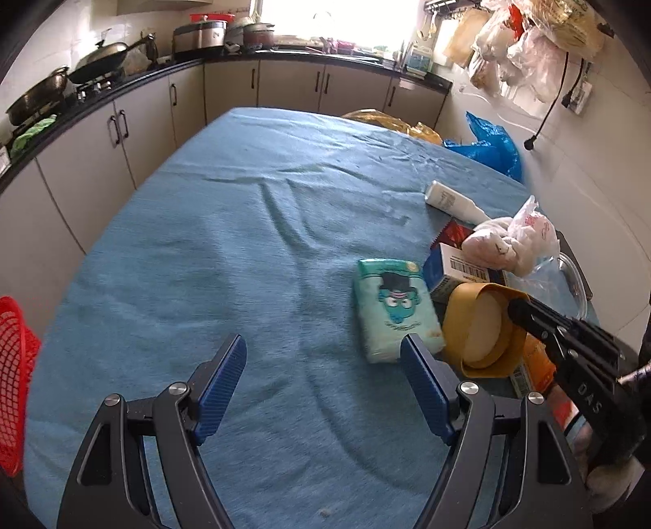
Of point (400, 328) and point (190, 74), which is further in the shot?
point (190, 74)

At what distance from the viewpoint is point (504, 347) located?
0.495 ft

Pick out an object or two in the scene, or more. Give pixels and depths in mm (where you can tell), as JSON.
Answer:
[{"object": "red basket", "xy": [12, 383]}, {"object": "knotted white plastic bag", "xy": [513, 240], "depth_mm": 159}, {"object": "barcode", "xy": [464, 269], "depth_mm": 172}, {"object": "white bottle", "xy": [448, 202], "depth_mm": 263}, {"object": "mint-green tissue pack", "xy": [395, 309], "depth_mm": 156}]

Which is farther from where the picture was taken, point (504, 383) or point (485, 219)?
point (485, 219)

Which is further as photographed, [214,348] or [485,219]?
[485,219]

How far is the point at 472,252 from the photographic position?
0.172m

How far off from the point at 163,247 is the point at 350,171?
23.3 centimetres

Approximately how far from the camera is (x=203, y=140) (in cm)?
30.7

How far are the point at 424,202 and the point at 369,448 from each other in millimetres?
273

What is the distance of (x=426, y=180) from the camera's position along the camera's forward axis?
327mm

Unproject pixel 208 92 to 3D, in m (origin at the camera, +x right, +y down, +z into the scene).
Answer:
(-0.709, -1.098, 1.132)

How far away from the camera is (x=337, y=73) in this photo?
1.065m

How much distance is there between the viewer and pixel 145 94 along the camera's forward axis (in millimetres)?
662

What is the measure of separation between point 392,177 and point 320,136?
13.9 centimetres

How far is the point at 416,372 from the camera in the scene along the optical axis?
0.295 feet

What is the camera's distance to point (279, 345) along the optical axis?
0.505 ft

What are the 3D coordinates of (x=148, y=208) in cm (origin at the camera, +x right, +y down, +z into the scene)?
(-18.1, -6.4, 20.7)

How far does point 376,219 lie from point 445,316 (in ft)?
0.418
